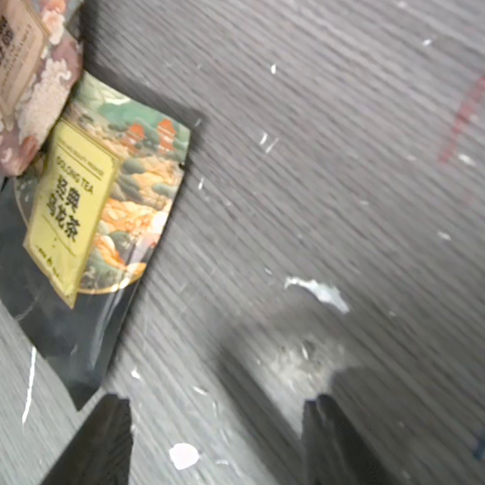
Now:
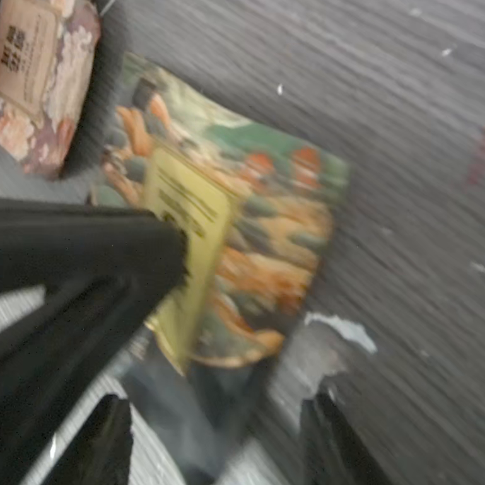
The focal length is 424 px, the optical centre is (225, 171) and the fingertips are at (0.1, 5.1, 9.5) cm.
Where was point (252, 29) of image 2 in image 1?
[250, 12]
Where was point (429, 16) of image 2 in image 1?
[413, 8]
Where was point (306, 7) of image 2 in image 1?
out of view
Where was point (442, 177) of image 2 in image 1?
[417, 154]
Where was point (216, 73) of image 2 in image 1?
[213, 51]
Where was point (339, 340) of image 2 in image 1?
[316, 302]
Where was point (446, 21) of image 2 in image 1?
[428, 14]
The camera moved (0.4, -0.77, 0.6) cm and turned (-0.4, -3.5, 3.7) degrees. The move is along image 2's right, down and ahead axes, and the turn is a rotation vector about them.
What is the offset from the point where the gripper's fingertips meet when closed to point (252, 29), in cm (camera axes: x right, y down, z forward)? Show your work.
In image 1: (250, 12)
Lens distortion: small
With the camera's turn undone = (250, 12) rotated by (0.4, 3.5, -3.7) degrees = (266, 6)
Parallax in y = 6 − 29 = -23 px
Pixels from centre = 6 − 171 = -165 px
Depth = (focal length × move down − pixels from centre × move ahead) / parallax = (424 × (-0.77) − (-165) × 0.6) / (-23) = (-326.48 − (-99)) / (-23) = -227.48 / (-23) = 9.9 cm
Right of the camera ≈ 0.6 cm
Down from the camera ≈ -3.1 cm
From the fingertips = (right, down, depth) − fingertips = (0.6, -3.1, 9.9) − (0.1, 5.1, 9.5) = (0.5, -8.2, 0.4) cm
Is that point where the fingertips would close? no
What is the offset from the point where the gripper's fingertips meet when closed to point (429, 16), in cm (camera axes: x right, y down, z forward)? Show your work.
In image 1: (413, 8)
Lens distortion: small, but non-square pixels can throw off triangulation
Depth ≈ 8.1 cm
Right of the camera ≈ 3.9 cm
Down from the camera ≈ -2.8 cm
From the fingertips = (right, down, depth) − fingertips = (3.9, -2.8, 8.1) − (0.1, 5.1, 9.5) = (3.8, -7.9, -1.4) cm
Is that point where the fingertips would close? no
